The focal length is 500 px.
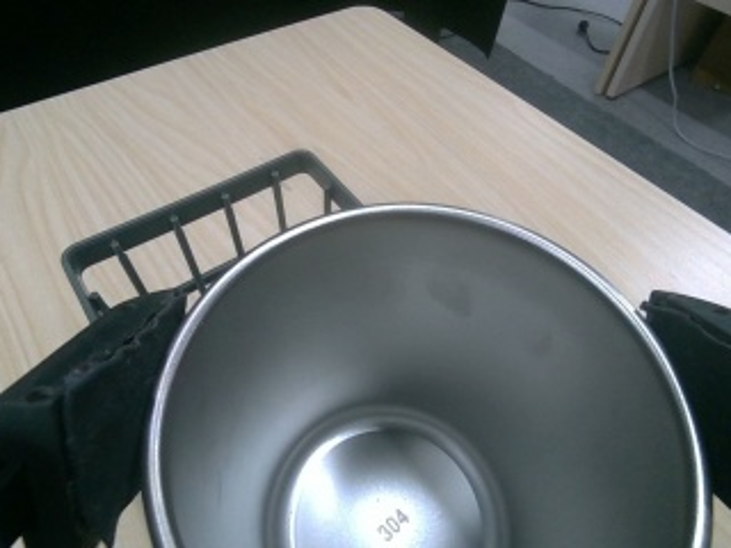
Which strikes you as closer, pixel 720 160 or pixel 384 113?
pixel 384 113

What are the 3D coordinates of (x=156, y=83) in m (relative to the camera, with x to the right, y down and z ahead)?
(-0.166, -0.152, 0.393)

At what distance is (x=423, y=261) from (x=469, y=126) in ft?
1.008

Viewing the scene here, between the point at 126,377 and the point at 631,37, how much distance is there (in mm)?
1702

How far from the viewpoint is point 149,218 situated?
164 millimetres

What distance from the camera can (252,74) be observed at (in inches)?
15.95

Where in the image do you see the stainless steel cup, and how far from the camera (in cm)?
(430, 389), 10.5 cm

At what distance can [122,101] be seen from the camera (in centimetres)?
37.6

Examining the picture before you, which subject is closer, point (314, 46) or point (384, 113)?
point (384, 113)

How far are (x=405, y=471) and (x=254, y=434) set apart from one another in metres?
0.034

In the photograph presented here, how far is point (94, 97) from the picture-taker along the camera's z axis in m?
0.379

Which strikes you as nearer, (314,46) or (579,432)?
(579,432)

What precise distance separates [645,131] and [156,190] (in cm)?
155.1

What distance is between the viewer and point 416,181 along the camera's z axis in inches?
13.08

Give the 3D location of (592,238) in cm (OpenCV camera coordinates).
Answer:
(14.1, -2.2, 30.7)

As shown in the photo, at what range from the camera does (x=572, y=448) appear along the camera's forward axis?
0.087 metres

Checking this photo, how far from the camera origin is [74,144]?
343 mm

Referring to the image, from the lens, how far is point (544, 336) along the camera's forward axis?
89mm
